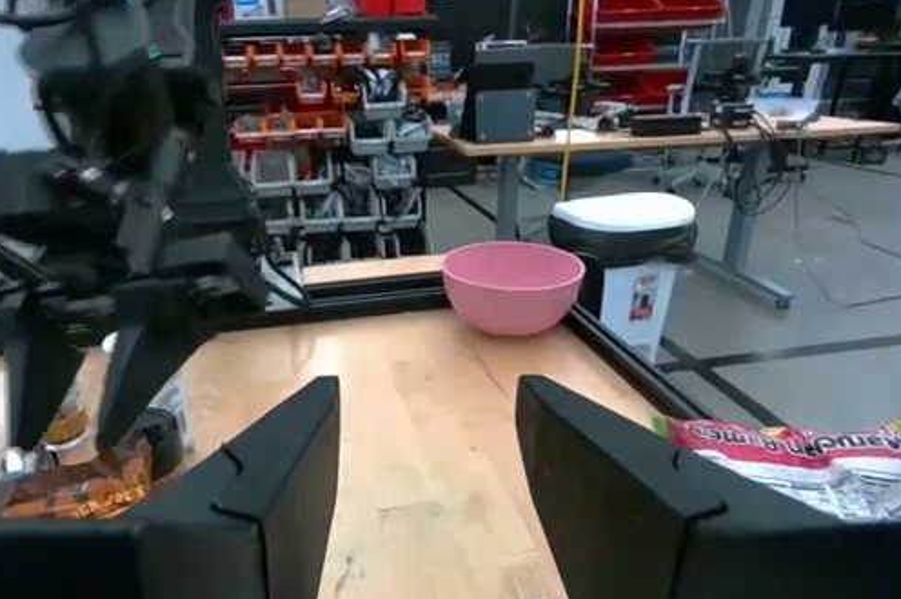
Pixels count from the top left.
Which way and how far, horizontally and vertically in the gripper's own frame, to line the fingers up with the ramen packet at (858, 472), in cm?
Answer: It's 20.5 cm to the right and 10.8 cm down in the gripper's frame.
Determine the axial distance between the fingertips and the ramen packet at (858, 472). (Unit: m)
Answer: Roughly 0.119 m ahead of the tips.
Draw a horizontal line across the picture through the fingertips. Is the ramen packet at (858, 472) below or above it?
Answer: The ramen packet at (858, 472) appears below the fingertips in the picture.
